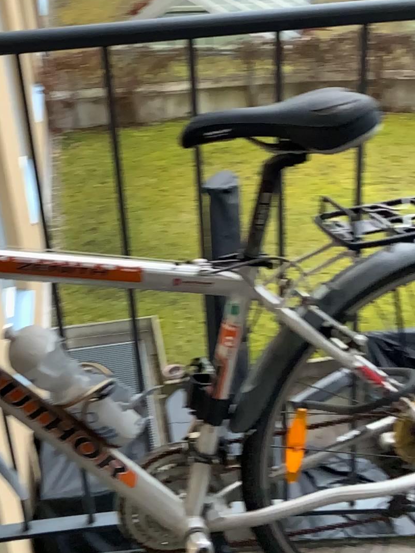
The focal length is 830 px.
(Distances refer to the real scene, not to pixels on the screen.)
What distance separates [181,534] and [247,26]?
78 cm

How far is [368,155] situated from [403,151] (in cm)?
8

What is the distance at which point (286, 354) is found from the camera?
1.26m

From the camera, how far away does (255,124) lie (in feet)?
3.62

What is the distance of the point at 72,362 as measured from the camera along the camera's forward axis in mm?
1173

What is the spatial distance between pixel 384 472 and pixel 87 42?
86 cm

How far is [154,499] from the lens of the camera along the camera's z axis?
1295 millimetres

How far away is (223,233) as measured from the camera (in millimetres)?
1246

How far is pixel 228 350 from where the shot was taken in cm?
126

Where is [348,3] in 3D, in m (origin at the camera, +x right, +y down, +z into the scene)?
(0.21, -0.40, 1.21)

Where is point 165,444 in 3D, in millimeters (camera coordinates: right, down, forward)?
(-63, 250, 1261)

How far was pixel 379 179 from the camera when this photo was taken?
4.50 ft

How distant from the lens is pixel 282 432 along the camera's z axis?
135 cm

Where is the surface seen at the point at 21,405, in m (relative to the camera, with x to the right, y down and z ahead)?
(-0.26, 0.18, 1.18)

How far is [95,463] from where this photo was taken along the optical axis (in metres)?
1.26
